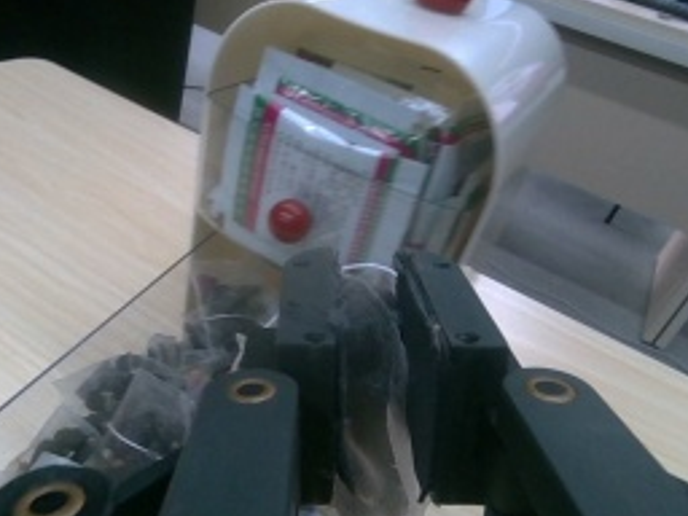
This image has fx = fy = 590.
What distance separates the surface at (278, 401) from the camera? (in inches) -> The surface at (278, 401) sits about 2.7 inches away.
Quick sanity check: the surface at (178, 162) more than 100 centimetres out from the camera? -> nope
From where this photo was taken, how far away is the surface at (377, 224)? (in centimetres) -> I'd say 22.1 centimetres.
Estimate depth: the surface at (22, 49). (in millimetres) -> 1156 millimetres.
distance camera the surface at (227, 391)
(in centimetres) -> It's 7.1 centimetres away.
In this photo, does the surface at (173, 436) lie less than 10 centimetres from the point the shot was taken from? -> nope
